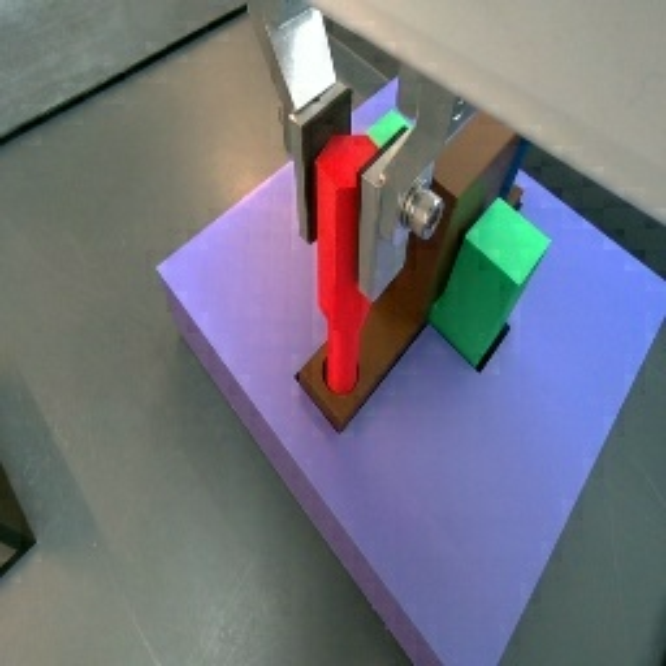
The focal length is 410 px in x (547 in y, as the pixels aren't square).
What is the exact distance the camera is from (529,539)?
0.19 metres

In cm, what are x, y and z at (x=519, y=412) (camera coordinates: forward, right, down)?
(21.3, 10.2, 3.2)

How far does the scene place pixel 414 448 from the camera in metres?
0.20

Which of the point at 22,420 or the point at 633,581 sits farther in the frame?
the point at 22,420

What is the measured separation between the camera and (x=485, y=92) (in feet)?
0.23

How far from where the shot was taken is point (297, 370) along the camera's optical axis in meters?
0.22

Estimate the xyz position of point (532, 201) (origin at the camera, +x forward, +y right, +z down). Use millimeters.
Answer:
(279, 143, -68)

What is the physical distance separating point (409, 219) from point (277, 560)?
172mm

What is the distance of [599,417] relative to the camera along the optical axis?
0.21 m

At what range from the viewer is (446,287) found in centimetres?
22.4

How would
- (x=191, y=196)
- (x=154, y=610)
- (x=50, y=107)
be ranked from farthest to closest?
(x=50, y=107)
(x=191, y=196)
(x=154, y=610)

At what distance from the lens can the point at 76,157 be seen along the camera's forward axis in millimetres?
354

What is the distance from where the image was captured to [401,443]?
203mm

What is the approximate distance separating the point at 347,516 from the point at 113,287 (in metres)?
0.22

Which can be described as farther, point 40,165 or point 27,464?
point 40,165

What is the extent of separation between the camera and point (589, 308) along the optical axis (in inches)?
9.59

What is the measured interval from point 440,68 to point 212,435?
0.727 feet

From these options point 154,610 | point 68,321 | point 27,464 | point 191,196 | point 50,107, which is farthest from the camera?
point 50,107

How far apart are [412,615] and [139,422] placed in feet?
0.60

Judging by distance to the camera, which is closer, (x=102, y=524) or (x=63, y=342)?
(x=102, y=524)

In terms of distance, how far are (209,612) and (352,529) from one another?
0.09 metres

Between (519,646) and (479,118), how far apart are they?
206mm

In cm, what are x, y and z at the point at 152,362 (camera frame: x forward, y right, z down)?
(27.5, -11.8, 1.5)
